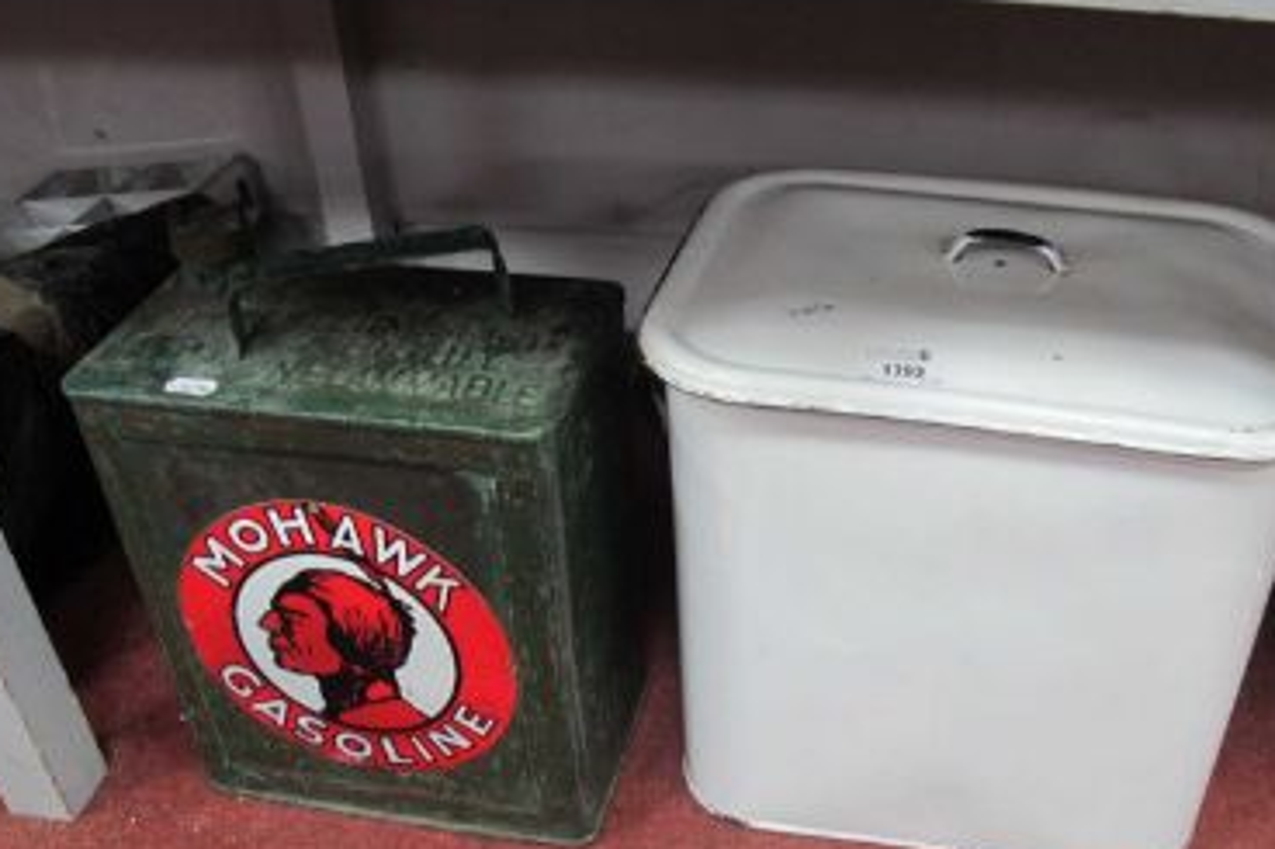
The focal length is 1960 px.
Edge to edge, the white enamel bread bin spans 13 in.
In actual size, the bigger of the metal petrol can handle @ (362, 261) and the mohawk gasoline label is the mohawk gasoline label.
